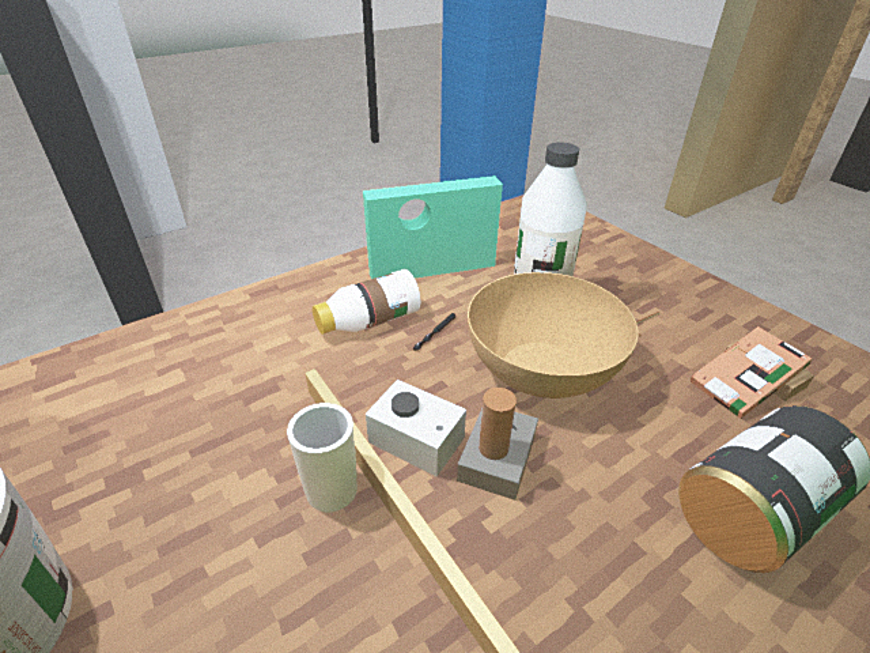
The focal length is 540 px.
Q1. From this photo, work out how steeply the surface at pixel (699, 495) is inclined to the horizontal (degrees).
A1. 90 degrees.

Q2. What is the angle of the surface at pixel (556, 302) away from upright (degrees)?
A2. 28 degrees.

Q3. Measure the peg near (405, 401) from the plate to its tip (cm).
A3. 0.6 cm.

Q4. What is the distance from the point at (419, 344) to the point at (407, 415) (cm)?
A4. 12.8 cm.

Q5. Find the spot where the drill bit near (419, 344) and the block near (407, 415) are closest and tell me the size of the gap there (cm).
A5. 7.5 cm.

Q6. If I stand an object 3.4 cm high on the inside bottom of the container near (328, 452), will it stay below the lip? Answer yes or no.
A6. Yes.

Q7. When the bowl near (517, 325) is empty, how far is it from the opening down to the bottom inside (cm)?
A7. 6.0 cm.

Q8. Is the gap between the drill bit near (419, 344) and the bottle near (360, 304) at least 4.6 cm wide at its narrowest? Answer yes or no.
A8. No.

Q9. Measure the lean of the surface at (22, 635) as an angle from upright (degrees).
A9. 4 degrees.

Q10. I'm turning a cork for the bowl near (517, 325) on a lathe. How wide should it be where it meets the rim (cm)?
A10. 14.6 cm.

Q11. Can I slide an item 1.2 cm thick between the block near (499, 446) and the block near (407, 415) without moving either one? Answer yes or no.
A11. No.

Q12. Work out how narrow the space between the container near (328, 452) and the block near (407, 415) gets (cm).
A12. 3.0 cm.

